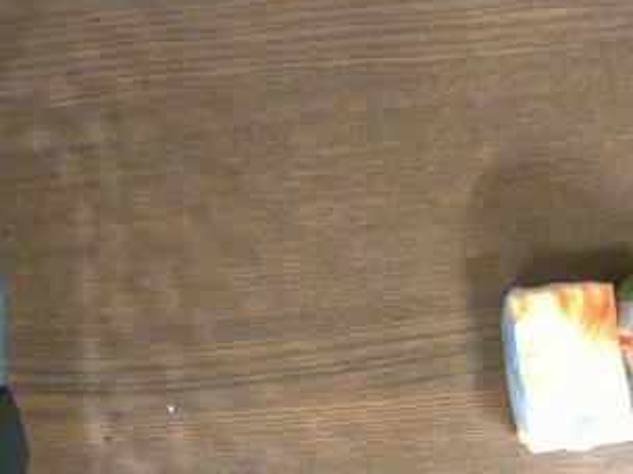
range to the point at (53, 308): 38.4cm
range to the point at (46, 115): 39.7cm
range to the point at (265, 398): 36.3cm
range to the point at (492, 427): 34.6cm
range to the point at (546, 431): 31.5cm
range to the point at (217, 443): 36.5cm
